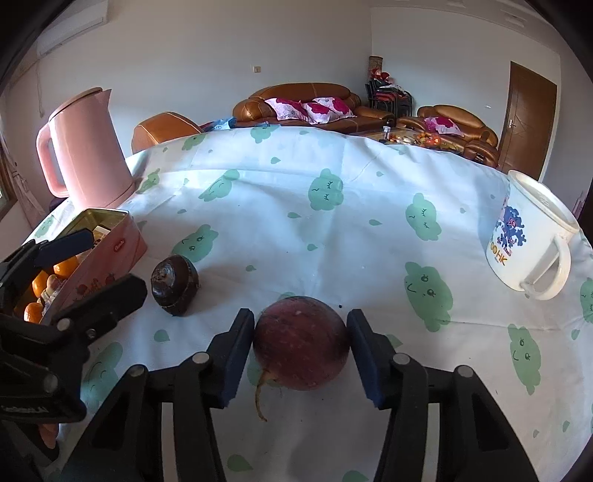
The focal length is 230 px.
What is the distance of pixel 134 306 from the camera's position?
0.087 metres

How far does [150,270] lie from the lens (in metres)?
0.190

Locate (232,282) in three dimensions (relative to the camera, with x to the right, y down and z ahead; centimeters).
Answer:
(-5.4, 2.2, 17.8)

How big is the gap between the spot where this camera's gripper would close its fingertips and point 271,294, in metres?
0.046

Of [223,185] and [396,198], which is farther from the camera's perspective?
[223,185]

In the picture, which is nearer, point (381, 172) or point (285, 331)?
point (285, 331)

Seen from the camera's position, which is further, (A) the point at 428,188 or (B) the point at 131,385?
(A) the point at 428,188

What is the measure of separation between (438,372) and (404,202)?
22.2 centimetres

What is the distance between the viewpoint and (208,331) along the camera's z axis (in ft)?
0.478

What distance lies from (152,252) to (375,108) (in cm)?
410.5

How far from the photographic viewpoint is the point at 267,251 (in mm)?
201

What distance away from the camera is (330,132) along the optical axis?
0.929 ft

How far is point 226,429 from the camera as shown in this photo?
0.097 m

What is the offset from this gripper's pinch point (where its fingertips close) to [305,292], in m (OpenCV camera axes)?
(0.003, -0.009, 0.039)

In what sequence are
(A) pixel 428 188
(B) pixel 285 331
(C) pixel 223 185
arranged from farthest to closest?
(C) pixel 223 185 > (A) pixel 428 188 > (B) pixel 285 331

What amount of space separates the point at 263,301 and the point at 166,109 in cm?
257.5

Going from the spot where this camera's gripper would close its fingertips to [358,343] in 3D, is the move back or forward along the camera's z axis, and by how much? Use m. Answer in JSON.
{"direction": "back", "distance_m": 0.034}

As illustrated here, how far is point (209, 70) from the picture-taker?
1.725 metres

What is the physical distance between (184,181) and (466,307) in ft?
1.306

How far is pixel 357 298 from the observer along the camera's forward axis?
0.528 feet

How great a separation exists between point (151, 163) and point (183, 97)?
2258 mm

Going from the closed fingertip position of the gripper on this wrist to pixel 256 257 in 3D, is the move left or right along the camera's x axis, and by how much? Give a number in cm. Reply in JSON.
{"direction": "left", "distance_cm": 3.8}

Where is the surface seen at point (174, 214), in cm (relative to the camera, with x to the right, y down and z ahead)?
(-16.1, -5.2, 26.0)

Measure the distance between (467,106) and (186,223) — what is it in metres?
4.160

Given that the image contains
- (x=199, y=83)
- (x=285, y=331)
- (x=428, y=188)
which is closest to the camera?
(x=285, y=331)

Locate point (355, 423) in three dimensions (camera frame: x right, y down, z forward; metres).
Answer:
(0.031, 0.093, 0.099)

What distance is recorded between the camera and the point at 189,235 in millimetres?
225
